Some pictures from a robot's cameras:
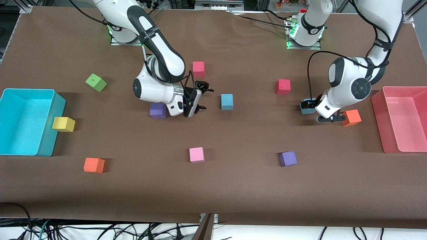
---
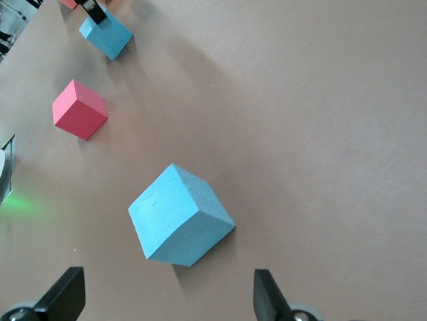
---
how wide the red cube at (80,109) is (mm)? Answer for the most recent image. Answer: roughly 83 mm
